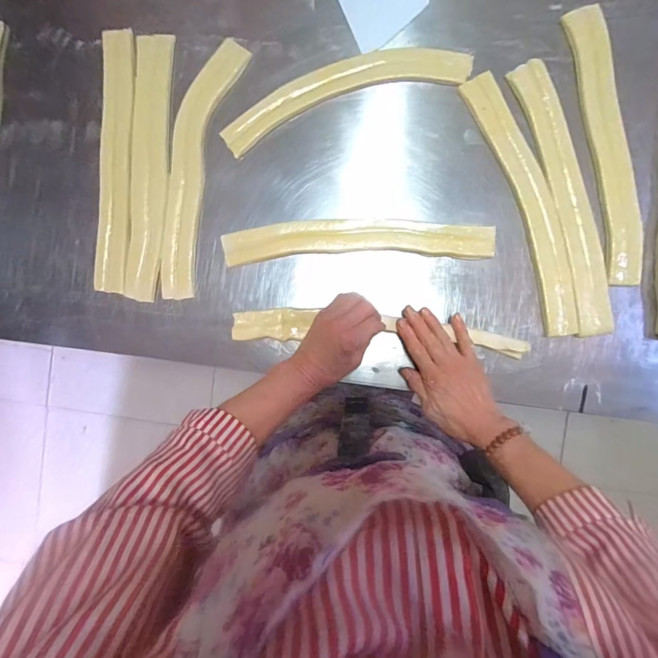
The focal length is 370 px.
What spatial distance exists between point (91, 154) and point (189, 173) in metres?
0.140

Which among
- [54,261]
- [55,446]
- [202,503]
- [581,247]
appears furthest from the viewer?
[55,446]

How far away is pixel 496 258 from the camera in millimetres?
483

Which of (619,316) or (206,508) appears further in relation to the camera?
(619,316)

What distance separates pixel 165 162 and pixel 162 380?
4.296 ft

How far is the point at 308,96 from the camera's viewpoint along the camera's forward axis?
1.644 feet

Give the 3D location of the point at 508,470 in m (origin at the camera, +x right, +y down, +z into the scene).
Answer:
(0.185, 0.146, 0.385)

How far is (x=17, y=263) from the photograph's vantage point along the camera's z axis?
0.528 m

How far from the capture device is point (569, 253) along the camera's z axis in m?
0.473

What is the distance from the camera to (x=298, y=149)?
0.499 m

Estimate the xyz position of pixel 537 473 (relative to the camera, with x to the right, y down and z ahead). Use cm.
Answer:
(20.7, 14.3, 37.1)

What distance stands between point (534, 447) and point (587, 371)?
0.162 m

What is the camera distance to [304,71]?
0.503m

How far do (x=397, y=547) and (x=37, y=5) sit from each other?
0.777m

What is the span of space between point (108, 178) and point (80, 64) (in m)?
0.161

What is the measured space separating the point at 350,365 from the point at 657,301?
1.300 feet

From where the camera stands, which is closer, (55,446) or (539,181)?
(539,181)

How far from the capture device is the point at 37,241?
526 mm

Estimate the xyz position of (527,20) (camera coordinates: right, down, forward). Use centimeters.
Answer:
(25.0, -38.9, 47.6)

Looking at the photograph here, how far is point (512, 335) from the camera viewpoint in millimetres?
484

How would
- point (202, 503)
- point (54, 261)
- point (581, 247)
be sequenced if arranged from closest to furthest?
point (202, 503)
point (581, 247)
point (54, 261)

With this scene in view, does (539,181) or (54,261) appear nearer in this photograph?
(539,181)

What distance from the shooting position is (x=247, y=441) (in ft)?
1.180
